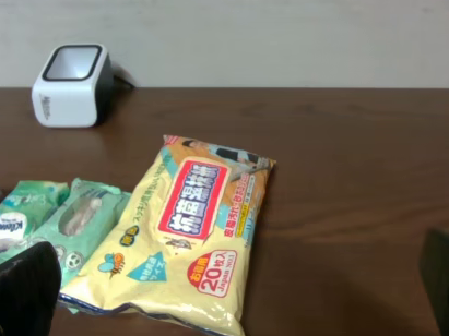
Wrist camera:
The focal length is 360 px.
Question: Is the gripper more to the left than the packet located at (36, 196) is?
Answer: no

Question: What is the depth gap between the gripper fingertips and the packet located at (36, 196), along the approach direction only?
Answer: ~19.7 cm

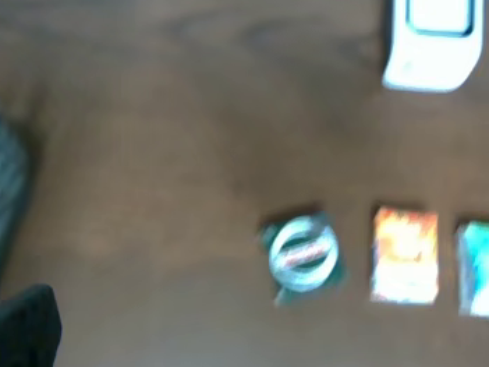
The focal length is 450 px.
Question: Is the gripper more to the left than the packet located at (406, 261) is?
Answer: yes

Question: What is the depth gap between the gripper fingertips and the packet located at (406, 261), along the approach direction only?
Answer: ~24.5 cm

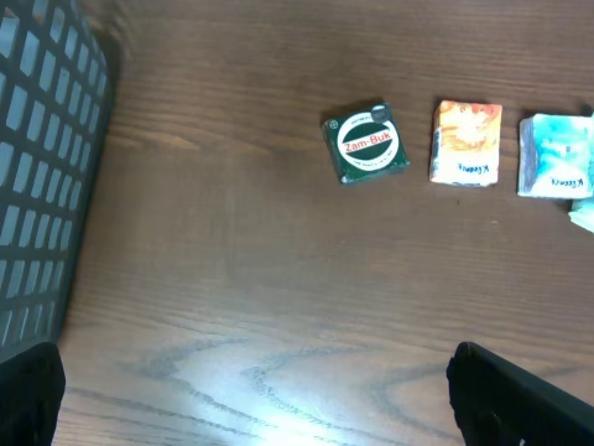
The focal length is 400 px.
Question: Is the gripper more to the left than the packet located at (464, 161) is?
Answer: yes

Question: What is the depth gap between the gripper fingertips and the packet located at (464, 161), along the approach direction only?
Answer: ~27.9 cm

